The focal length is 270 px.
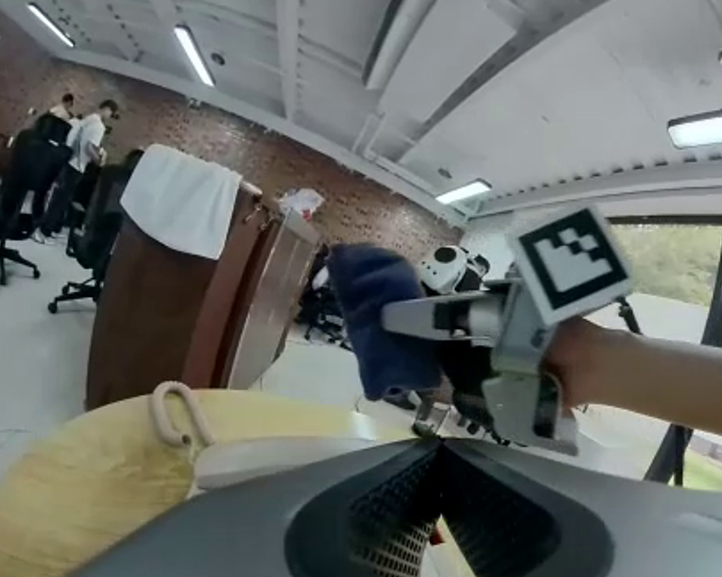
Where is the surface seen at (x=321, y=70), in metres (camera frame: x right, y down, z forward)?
(-0.564, -2.427, 2.664)

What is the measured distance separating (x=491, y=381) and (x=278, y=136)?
15.527ft

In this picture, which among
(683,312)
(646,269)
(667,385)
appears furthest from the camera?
(646,269)

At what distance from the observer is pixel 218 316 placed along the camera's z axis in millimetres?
882

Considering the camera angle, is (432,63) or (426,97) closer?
(432,63)

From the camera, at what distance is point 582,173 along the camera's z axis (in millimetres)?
2164

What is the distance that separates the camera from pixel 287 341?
9.543 ft

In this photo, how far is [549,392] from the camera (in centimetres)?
13.4

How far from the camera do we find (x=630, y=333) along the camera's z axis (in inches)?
4.60

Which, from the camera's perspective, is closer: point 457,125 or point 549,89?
point 549,89

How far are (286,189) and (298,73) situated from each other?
5.352 feet

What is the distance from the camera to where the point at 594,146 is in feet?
5.706

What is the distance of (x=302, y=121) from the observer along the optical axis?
3.919 m

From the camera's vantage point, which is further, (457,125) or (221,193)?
(457,125)

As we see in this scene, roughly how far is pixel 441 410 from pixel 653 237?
8.615ft

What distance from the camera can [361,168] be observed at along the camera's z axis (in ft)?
13.744

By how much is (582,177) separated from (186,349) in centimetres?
352.7

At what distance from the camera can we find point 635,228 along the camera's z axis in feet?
5.868

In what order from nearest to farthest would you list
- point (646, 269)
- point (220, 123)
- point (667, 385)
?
point (667, 385) → point (646, 269) → point (220, 123)

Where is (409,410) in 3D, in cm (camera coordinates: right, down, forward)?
(38.2, 106.3, 216.7)

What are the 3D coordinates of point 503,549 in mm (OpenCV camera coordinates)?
(38, 80, 52)

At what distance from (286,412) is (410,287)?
1.023 ft

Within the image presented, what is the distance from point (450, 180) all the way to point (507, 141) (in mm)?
1437
